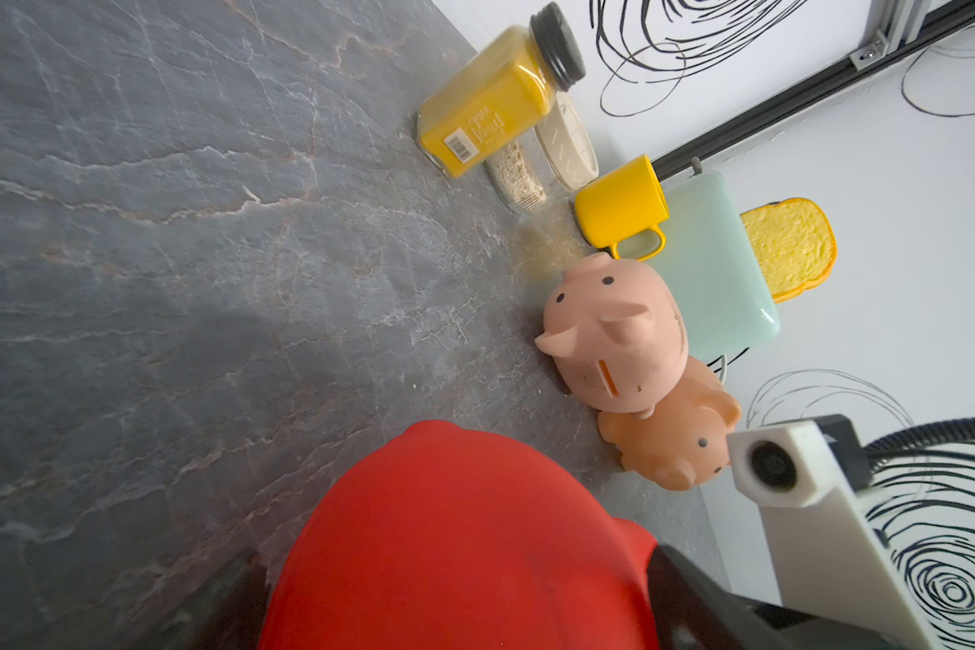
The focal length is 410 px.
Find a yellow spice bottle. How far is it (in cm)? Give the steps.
Position in the image: (495, 100)
Edge pixels: (473, 58), (532, 126)
Apparent size = √((532 − 473)² + (126 − 58)²) = 90 px
Actual size ≈ 5.3 cm
Distance = focal length × actual size / apparent size = 410 × 5.3 / 90 = 24.1 cm
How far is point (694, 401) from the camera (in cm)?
33.1
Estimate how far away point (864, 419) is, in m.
0.577
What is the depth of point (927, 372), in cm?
54.5
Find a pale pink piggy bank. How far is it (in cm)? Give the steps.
Position in the image: (615, 343)
Edge pixels: (577, 396), (655, 272)
Apparent size = √((655 − 577)² + (396 − 272)²) = 146 px
Actual size ≈ 10.5 cm
Distance = focal length × actual size / apparent size = 410 × 10.5 / 146 = 29.5 cm
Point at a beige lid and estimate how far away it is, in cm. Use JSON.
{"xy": [563, 135], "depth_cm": 31.2}
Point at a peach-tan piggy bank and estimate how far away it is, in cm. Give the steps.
Position in the image: (671, 447)
Edge pixels: (623, 465), (733, 397)
Apparent size = √((733 − 623)² + (465 − 397)²) = 129 px
Actual size ≈ 10.7 cm
Distance = focal length × actual size / apparent size = 410 × 10.7 / 129 = 34.0 cm
